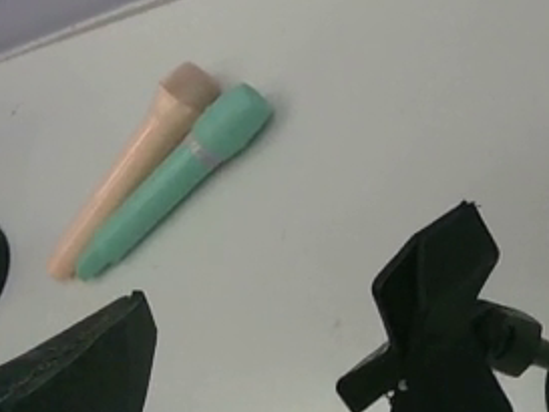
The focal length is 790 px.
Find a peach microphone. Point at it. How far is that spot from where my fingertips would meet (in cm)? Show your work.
Where the fingertips would meet: pixel (357, 310), depth ≈ 14.9 cm
Peach microphone: pixel (190, 89), depth ≈ 68.5 cm
Forward = object depth − fingertip depth = 68.5 − 14.9 = 53.6 cm
Right of the fingertips ≈ -16.7 cm
Down from the fingertips ≈ -12.0 cm
Distance = √(forward² + right² + down²) = √(53.6² + (-16.7)² + (-12.0)²) = 57.4 cm
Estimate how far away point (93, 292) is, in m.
0.721
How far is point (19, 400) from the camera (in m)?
0.094
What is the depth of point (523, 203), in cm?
55.8
